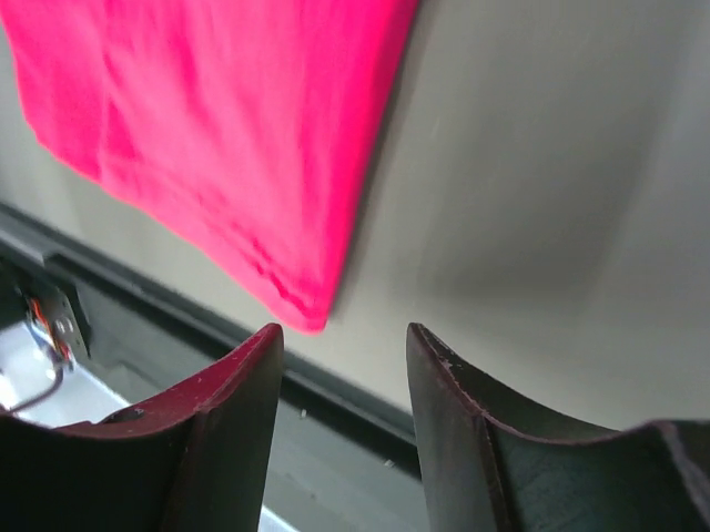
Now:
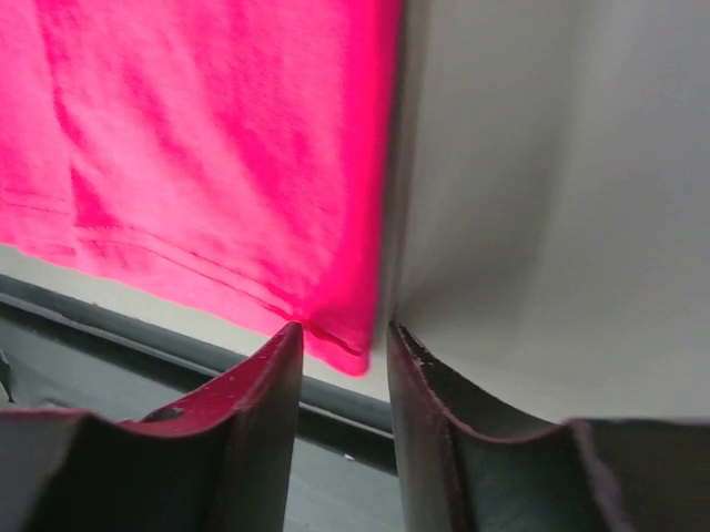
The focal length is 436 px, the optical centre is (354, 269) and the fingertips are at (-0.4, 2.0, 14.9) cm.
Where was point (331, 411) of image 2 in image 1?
[376, 416]
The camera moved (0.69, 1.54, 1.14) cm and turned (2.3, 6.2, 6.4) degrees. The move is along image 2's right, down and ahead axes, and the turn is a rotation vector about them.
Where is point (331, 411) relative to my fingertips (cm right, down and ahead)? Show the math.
In image 1: (376, 416)
Lens distortion: small
Without the rotation = (376, 416) rotated by (-2.3, -6.2, -6.4) degrees = (346, 435)
Parallax in y = 435 - 411 = 24 px
Pixels from centre = 435 - 269 = 166 px
Depth = (focal length · move down - pixels from centre · move ahead) / parallax = (436 · 1.54 - 166 · 1.14) / 24 = (671.44 - 189.24) / 24 = 482.2 / 24 = 20.1 cm
Right of the camera = (x - centre x) · depth / focal length = (331 - 354) · 20.1 / 436 = -1.1 cm
Down from the camera = (y - centre y) · depth / focal length = (411 - 269) · 20.1 / 436 = 6.5 cm
Offset = (right, down, depth) - fingertips = (-1.1, 6.5, 20.1) - (-0.4, 2.0, 14.9) = (-0.7, 4.5, 5.2) cm
If I closed now, would that point be between the fingertips? no
